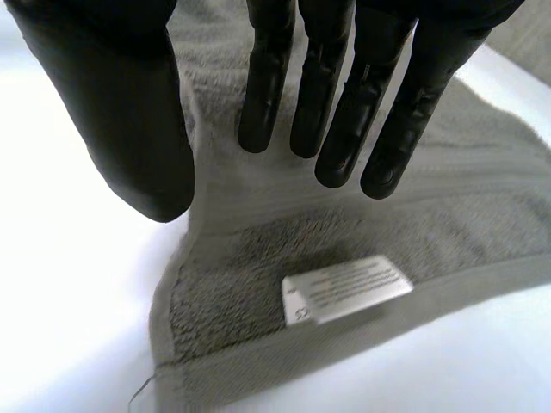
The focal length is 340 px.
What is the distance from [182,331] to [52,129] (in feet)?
0.440

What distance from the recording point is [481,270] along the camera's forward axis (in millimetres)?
200

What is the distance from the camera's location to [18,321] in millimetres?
129

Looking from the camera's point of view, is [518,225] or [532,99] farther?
[532,99]

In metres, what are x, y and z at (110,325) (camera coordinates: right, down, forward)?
(-0.065, 0.049, 0.135)

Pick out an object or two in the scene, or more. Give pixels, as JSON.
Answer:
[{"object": "towel", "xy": [259, 285]}, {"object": "white label", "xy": [344, 288]}]

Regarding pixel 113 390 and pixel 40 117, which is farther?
pixel 40 117

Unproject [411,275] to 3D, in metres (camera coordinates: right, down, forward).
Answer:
(0.076, 0.039, 0.184)

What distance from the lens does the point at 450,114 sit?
316 millimetres

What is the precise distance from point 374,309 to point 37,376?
0.142m

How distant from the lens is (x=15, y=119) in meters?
0.183

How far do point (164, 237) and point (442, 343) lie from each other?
0.481ft

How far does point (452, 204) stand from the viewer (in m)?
0.233

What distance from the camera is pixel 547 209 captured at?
0.249 m

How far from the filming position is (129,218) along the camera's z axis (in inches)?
6.43

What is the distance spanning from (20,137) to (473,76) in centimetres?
57.2

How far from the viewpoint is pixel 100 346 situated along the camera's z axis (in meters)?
0.130
